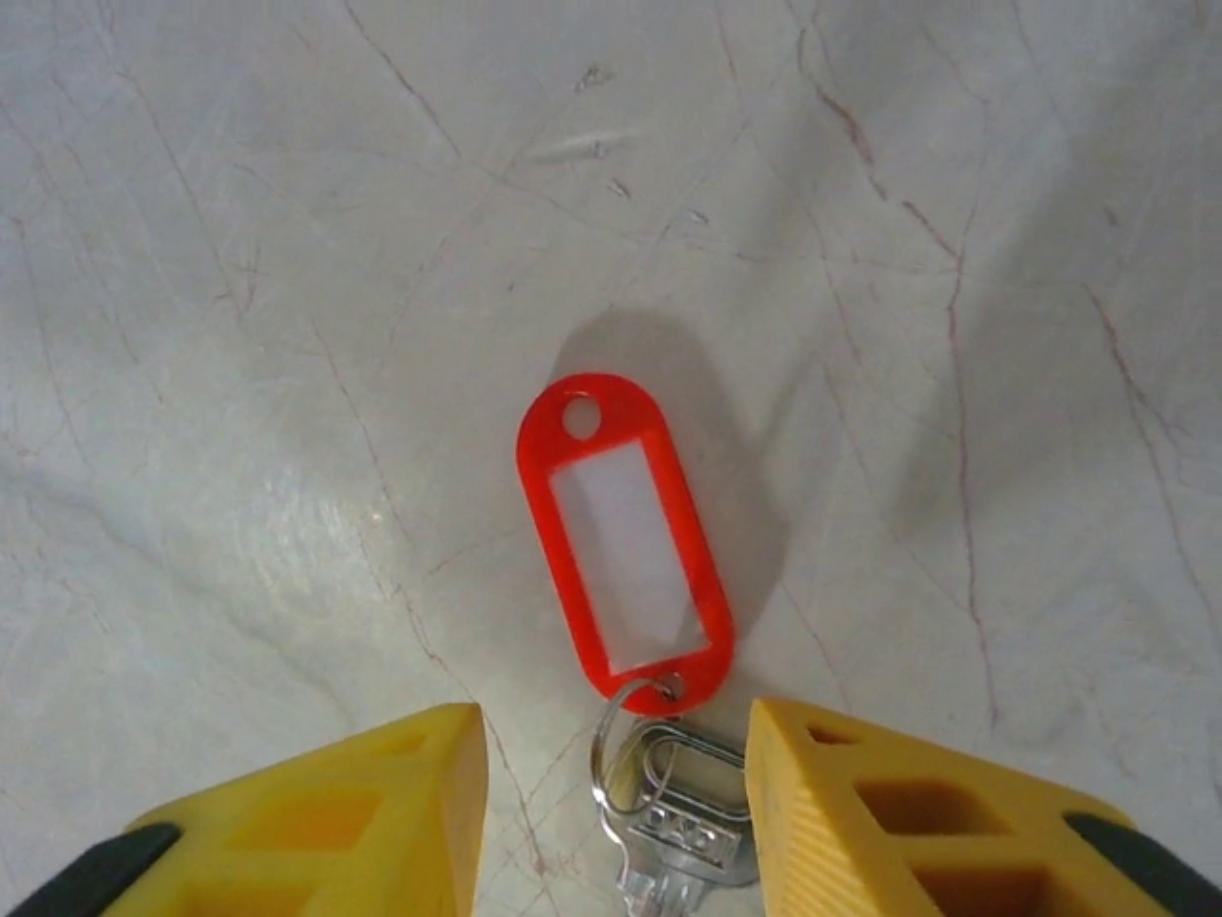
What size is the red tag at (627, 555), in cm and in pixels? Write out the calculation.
Real size: about 4.9 cm
Edge pixels: (568, 377), (680, 712)
Size in the image = sqrt((680 - 568)^2 + (712 - 377)^2) = 353 px
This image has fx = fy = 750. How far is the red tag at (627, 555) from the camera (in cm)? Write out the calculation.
Distance = focal length * real size / size in the image = 750 * 4.9 / 353 = 10.4 cm
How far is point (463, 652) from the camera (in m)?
0.113
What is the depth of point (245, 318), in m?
0.120
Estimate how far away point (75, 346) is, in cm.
12.8
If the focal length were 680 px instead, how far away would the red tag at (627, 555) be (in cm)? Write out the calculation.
Distance = focal length * real size / size in the image = 680 * 4.9 / 353 = 9.4 cm
